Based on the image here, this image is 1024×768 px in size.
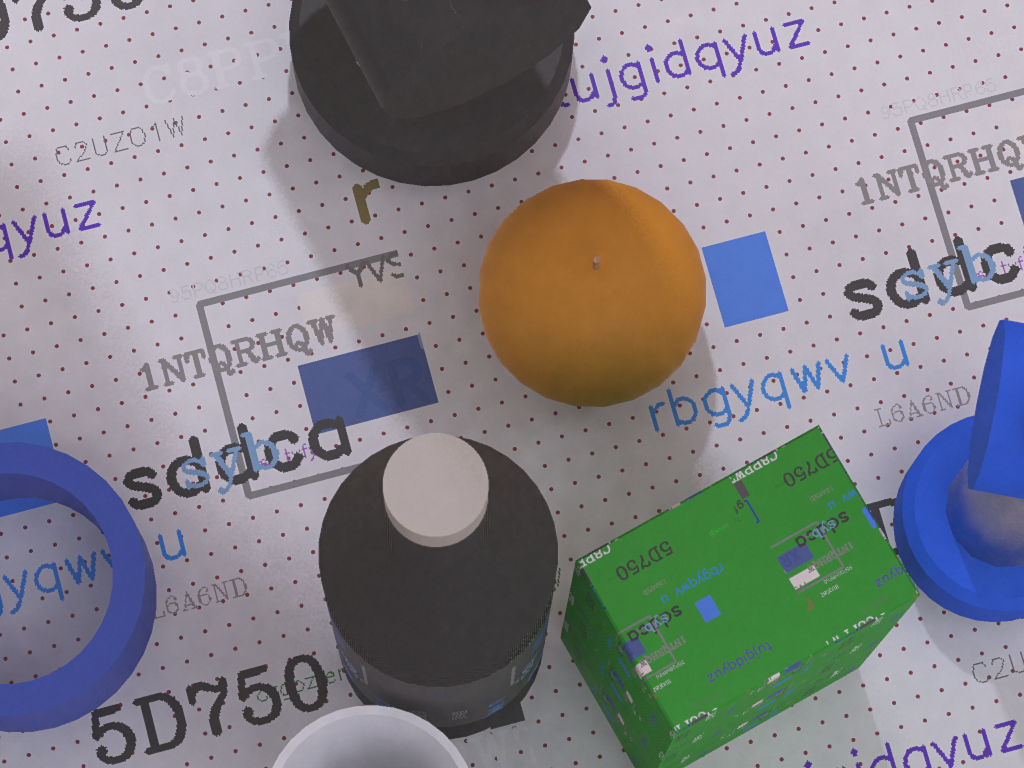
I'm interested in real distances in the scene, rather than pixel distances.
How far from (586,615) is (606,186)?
0.175 metres

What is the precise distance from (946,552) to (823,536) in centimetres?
15.3

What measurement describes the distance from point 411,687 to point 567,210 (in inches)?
7.92

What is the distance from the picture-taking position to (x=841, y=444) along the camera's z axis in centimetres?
128.2

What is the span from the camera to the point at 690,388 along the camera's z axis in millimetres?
1286

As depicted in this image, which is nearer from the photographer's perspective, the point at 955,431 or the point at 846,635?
the point at 846,635

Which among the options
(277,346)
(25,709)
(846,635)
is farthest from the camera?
(277,346)

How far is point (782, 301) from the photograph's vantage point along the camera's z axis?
1.293m

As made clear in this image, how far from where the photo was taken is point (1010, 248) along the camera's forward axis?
1.299 meters

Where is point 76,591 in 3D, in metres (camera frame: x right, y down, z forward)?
(-0.161, 0.077, 1.266)

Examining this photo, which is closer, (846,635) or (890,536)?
(846,635)

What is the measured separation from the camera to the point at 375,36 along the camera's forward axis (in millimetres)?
1168

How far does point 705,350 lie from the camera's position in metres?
1.289

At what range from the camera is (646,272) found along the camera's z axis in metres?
1.218

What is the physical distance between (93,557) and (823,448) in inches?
12.11

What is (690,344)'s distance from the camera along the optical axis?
4.078 feet

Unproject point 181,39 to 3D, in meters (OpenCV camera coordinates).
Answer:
(-0.127, -0.132, 1.312)

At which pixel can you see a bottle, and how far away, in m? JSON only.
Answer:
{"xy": [440, 580], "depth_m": 1.031}
